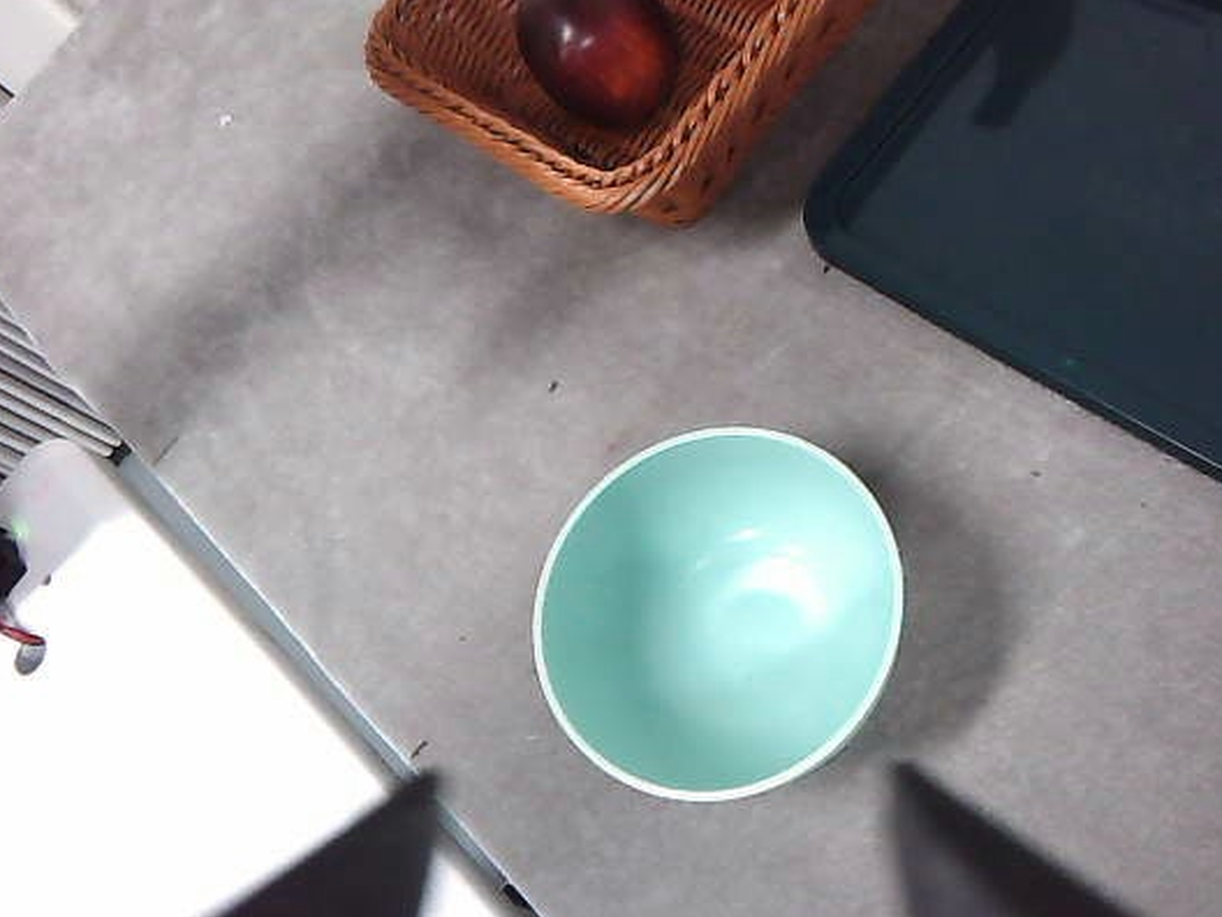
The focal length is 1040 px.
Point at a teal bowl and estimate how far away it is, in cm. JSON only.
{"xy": [718, 610], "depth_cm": 37.4}
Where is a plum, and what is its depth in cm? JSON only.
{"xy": [595, 54], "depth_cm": 42.5}
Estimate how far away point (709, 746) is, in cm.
34.0
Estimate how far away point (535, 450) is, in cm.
43.3
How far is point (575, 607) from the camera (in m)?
0.35
